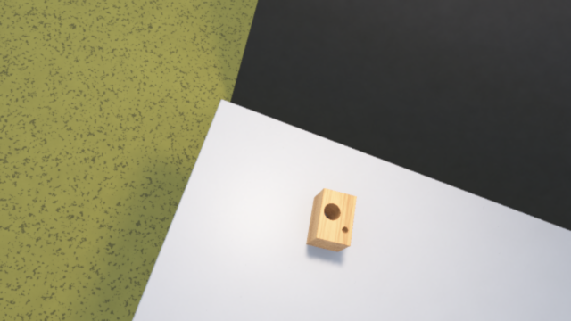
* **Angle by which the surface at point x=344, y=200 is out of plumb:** 90 degrees
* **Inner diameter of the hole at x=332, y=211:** 35 mm
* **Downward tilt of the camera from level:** 65 degrees
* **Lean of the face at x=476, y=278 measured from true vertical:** 90 degrees
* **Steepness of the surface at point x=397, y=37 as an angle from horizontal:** 90 degrees
